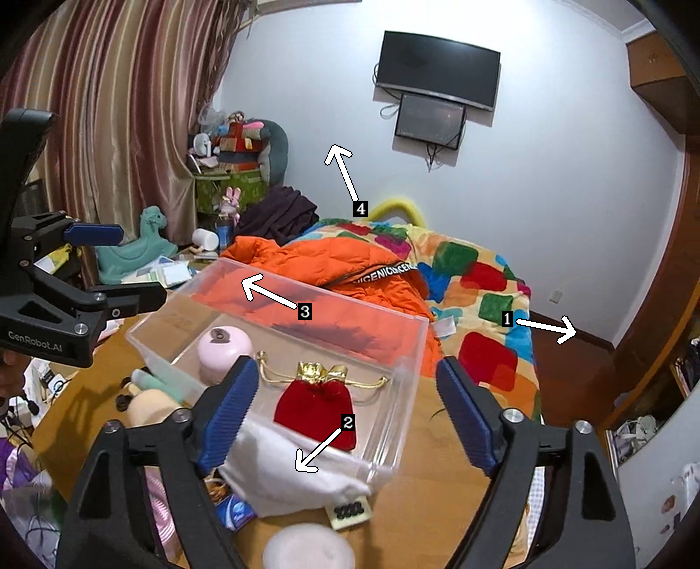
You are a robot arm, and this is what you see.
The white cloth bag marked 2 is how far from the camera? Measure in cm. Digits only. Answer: 13.7
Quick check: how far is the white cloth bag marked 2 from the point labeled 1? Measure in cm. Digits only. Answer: 238.1
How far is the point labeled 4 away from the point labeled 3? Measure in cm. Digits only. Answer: 164.6
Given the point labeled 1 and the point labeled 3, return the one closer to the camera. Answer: point labeled 3
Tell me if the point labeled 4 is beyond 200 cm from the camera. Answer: no
